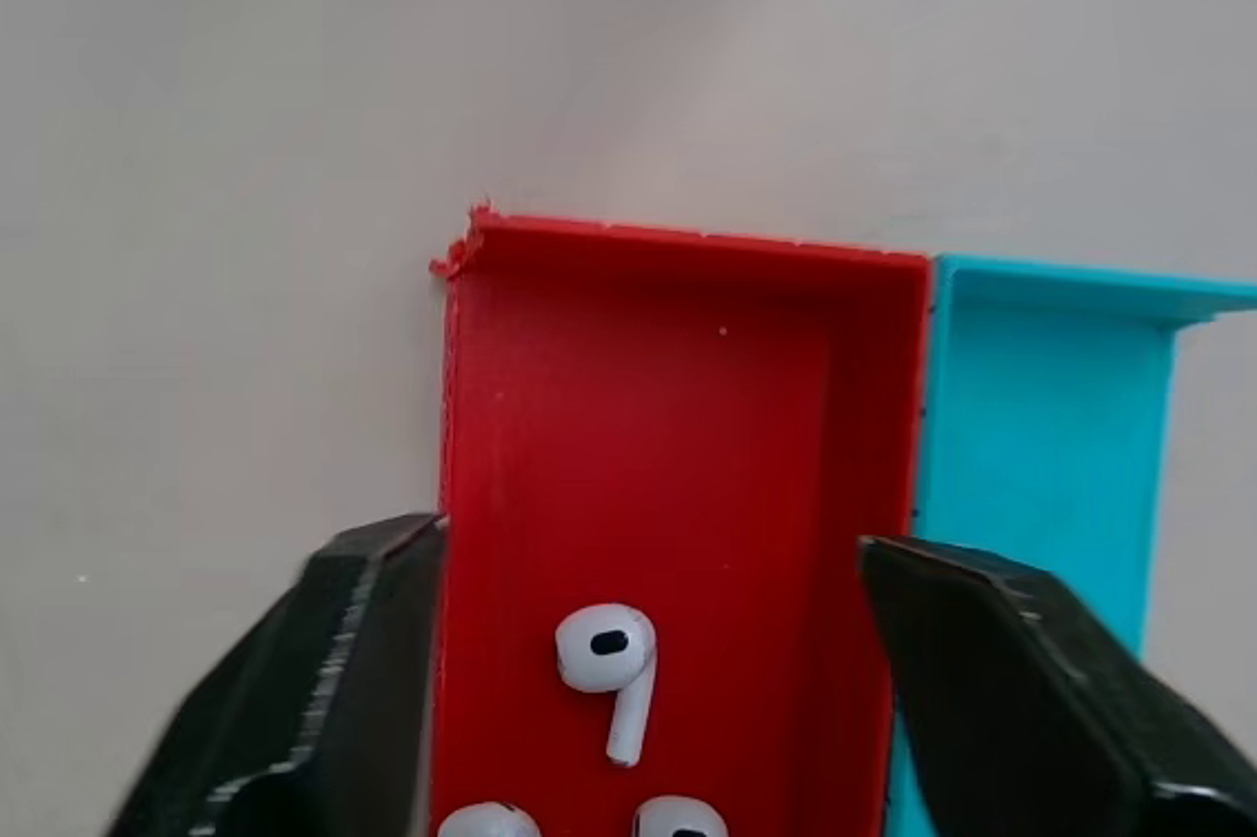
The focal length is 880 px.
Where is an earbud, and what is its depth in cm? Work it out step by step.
Location: (609, 638)
Opposite edges: (569, 684), (651, 684)
Span in pixels = 651 - 569 = 82 px
Actual span ≈ 1.5 cm
Distance = focal length · actual span / span in pixels = 880 · 1.5 / 82 = 16.1 cm
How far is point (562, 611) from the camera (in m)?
0.16
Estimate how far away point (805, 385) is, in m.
0.16
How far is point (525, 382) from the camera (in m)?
0.15
